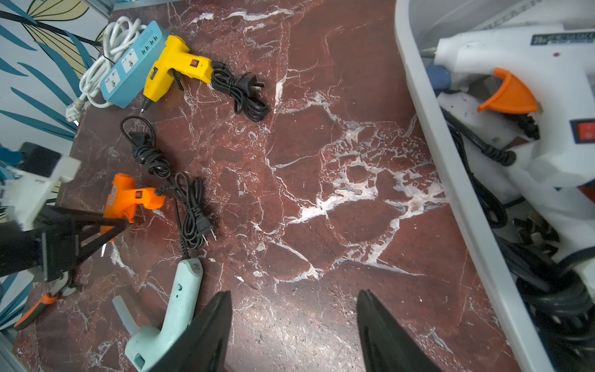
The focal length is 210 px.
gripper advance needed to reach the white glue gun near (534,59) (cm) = 10
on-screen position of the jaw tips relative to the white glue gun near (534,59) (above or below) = below
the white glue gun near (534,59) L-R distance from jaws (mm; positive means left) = -162
